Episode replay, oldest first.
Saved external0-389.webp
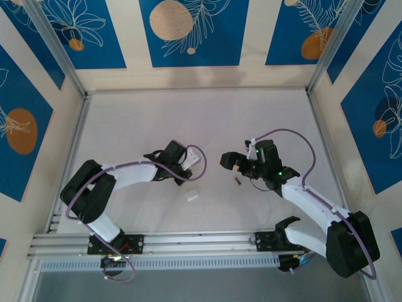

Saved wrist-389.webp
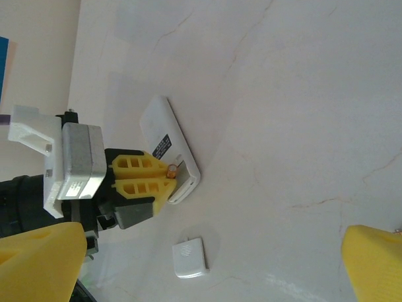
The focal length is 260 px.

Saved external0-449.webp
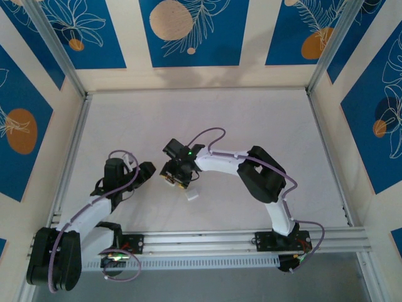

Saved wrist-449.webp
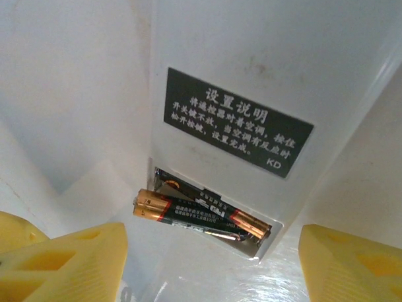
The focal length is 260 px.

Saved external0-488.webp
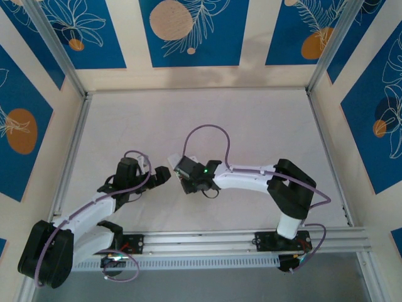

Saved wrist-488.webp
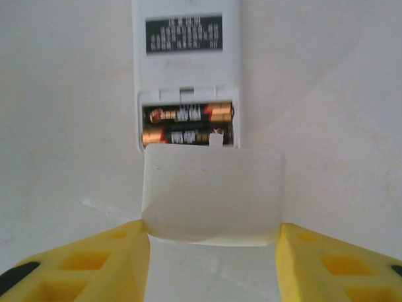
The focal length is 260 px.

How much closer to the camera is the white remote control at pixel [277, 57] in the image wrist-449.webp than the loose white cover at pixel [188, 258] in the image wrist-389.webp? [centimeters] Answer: 21 centimeters
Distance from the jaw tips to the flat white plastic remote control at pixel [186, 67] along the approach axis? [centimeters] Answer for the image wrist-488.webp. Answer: 6 centimeters
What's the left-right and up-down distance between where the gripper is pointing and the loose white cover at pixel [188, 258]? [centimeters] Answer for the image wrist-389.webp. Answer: 2 centimeters to the left / 15 centimeters down
